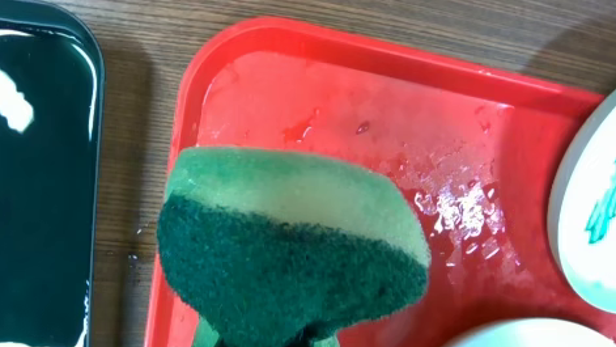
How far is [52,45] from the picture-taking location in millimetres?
194

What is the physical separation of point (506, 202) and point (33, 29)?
288 mm

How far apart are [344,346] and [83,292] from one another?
16.3 cm

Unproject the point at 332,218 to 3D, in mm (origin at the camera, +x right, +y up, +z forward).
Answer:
(4, -8, 76)

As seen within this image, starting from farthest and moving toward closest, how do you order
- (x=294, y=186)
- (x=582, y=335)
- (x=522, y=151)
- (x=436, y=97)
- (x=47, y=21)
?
(x=582, y=335), (x=522, y=151), (x=436, y=97), (x=47, y=21), (x=294, y=186)

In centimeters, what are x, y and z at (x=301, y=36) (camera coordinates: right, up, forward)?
(-0.4, 6.9, 21.7)

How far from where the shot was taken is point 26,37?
19.0 centimetres

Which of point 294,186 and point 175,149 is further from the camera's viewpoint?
point 175,149

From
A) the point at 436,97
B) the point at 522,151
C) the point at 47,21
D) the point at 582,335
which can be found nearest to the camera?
the point at 47,21

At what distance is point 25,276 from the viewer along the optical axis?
207 mm

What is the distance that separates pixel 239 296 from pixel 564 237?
11.24 inches

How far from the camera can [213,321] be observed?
7.6cm

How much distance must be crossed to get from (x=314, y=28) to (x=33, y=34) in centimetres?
13.5

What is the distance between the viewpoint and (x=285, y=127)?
0.236 metres

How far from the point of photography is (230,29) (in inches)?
8.05

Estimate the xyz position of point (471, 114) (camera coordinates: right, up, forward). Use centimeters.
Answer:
(9.7, 3.5, 26.8)

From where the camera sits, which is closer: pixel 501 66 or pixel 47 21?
pixel 47 21

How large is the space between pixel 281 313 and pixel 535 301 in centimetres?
29.7

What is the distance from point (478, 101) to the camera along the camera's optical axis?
0.879ft

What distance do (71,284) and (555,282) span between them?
0.318m

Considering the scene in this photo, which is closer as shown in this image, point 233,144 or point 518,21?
point 233,144

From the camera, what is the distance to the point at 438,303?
28.8 centimetres

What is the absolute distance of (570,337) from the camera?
0.307 meters
